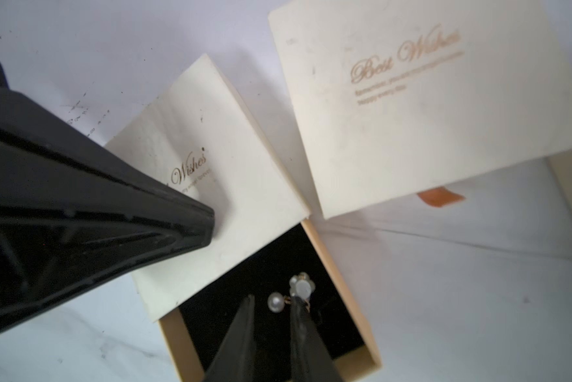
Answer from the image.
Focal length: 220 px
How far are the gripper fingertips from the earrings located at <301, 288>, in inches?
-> 0.6 inches.
